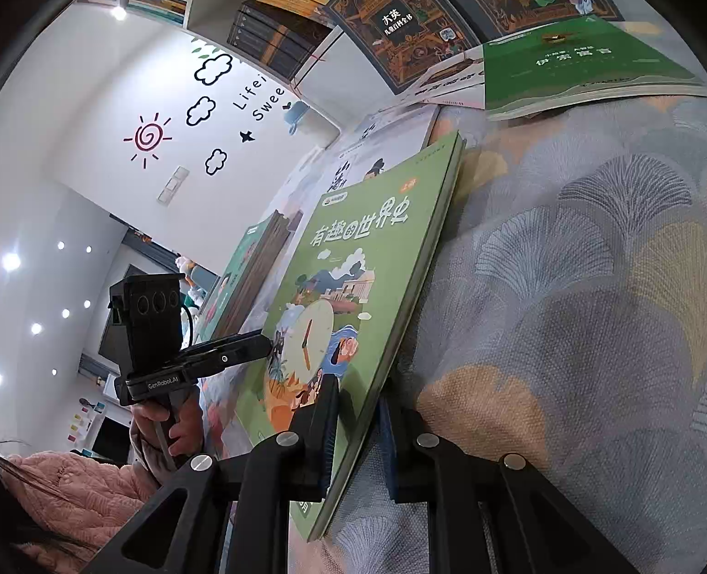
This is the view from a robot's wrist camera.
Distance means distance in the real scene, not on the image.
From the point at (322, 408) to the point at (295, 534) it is 9.0 centimetres.
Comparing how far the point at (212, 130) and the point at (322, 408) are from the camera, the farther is the point at (212, 130).
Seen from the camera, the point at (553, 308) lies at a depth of 7.7 centimetres.
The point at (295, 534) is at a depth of 10.4 centimetres.
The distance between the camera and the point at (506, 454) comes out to 6.3 centimetres.
